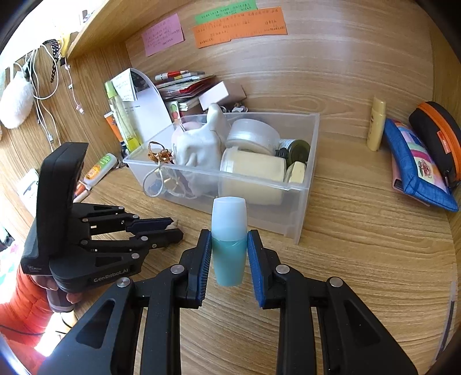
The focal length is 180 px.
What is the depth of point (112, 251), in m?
0.131
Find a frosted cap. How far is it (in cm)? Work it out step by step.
Pixel: (229, 219)
Endpoints: (229, 196), (229, 240)
Span in the image = 240 − 196 = 44 px
Real span ≈ 3.0 cm
Depth = focal length × real span ÷ span in the image = 180 × 3.0 ÷ 44 = 12.3 cm
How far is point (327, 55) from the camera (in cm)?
21.7
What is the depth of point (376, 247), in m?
0.136
